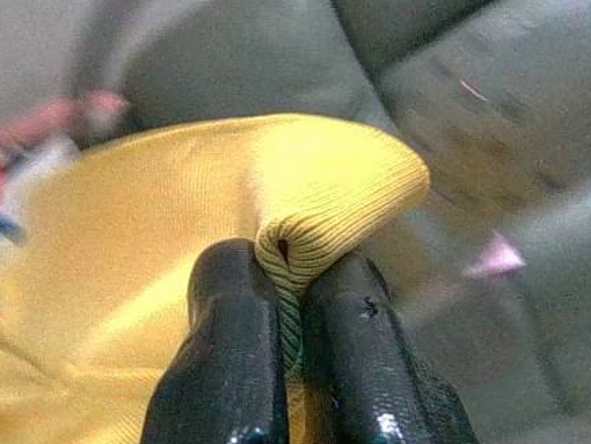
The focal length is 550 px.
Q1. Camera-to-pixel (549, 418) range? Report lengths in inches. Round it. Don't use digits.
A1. Thirty-five inches.

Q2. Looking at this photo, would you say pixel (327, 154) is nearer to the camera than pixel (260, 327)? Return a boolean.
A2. False

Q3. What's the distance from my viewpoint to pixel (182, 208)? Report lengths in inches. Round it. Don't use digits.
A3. Five inches.

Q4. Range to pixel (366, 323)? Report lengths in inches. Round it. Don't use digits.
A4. Three inches.

